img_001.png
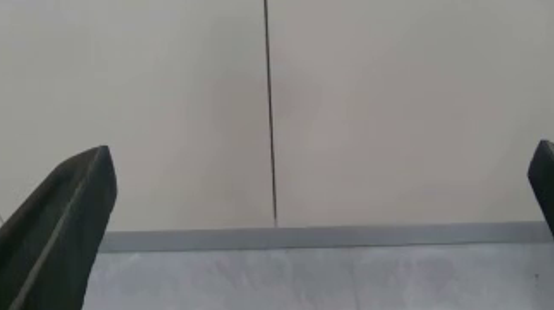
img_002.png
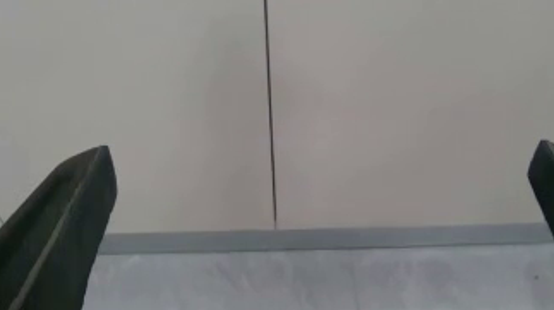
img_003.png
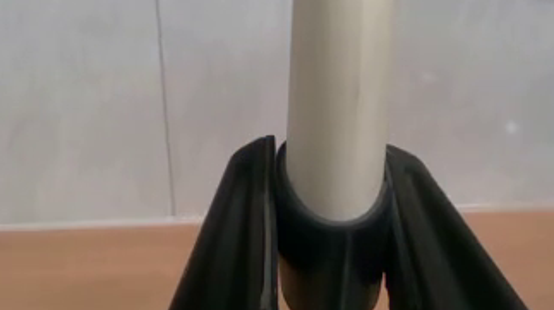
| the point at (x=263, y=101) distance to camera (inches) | 27 |
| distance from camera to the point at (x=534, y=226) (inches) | 29 |
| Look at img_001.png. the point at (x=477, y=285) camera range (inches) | 36 |
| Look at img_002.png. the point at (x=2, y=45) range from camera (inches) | 26 |
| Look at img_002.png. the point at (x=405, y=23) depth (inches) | 25 |
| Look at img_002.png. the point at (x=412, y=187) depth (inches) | 33 |
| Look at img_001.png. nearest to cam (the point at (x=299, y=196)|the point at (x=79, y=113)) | point at (x=79, y=113) |
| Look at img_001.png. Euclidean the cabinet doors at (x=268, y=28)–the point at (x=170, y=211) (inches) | 14 |
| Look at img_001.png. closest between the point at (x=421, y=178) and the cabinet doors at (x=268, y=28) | cabinet doors at (x=268, y=28) |
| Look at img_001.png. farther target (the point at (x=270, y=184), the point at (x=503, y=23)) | point at (x=270, y=184) |
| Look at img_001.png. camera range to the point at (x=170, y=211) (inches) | 34 |
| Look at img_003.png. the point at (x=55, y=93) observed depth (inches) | 25 |
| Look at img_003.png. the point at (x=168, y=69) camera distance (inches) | 25 |
